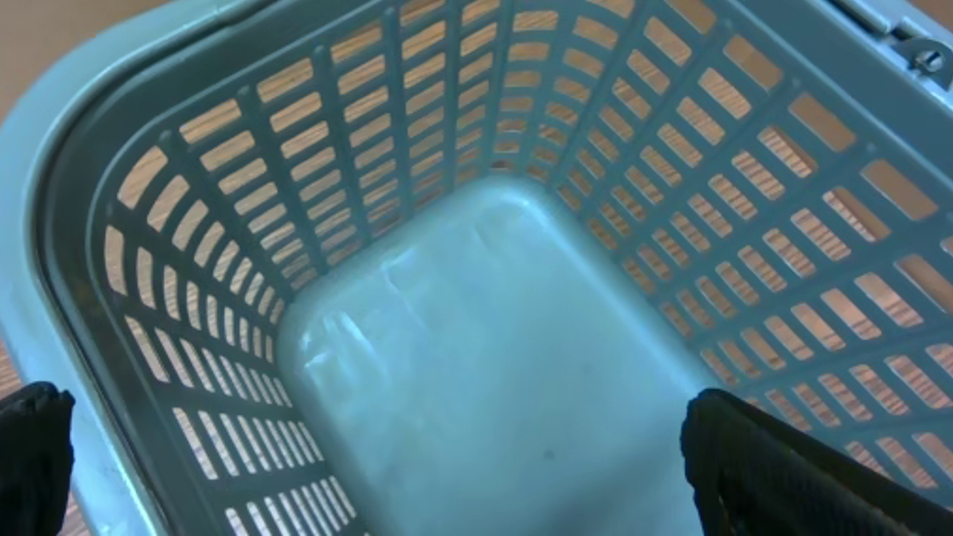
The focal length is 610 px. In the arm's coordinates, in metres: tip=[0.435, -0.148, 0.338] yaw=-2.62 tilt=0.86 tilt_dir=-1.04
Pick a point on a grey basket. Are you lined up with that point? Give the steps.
Grey basket: at (40, 180)
Where the gripper would land if it went straight down: (396, 459)
Offset right in the picture ≈ -0.111 m
Offset up in the picture ≈ 0.074 m
Picture right, in the arm's axes = (cos(yaw), sin(yaw)) = (cos(-2.62), sin(-2.62)) = (-0.867, -0.498)
Picture up, in the arm's axes = (-sin(yaw), cos(yaw)) = (0.498, -0.867)
Move = offset right × picture right + offset up × picture up = -0.111 × (-0.867, -0.498) + 0.074 × (0.498, -0.867) = (0.133, -0.009) m
Target = tip + move = (0.435, -0.148) + (0.133, -0.009) = (0.568, -0.157) m
Distance to move = √(0.133² + (-0.009)²) = 0.133 m
Lined up (within 0.02 m)? 0.133 ≥ 0.02, so no
